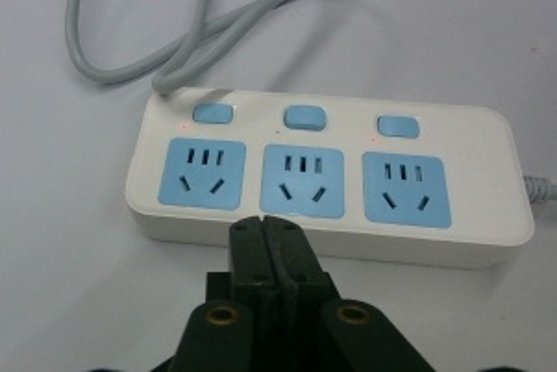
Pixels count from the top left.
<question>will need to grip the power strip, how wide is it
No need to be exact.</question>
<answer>7cm</answer>
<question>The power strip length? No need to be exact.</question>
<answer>17cm</answer>
